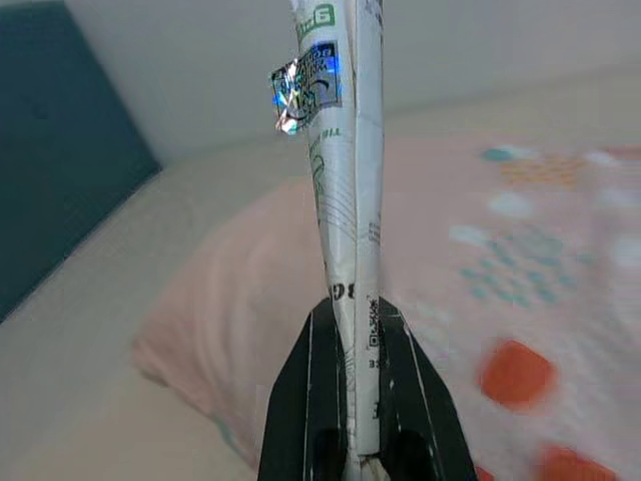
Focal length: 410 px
measured depth of the spot at [480, 174] (inches): 13
the spot at [102, 196] distance to camera (inches): 35
the spot at [364, 230] / the spot at [102, 196] distance (inches): 37
the spot at [364, 230] depth (inches): 4
camera range to the spot at [119, 105] (inches): 37
range to the spot at [74, 253] (inches): 34
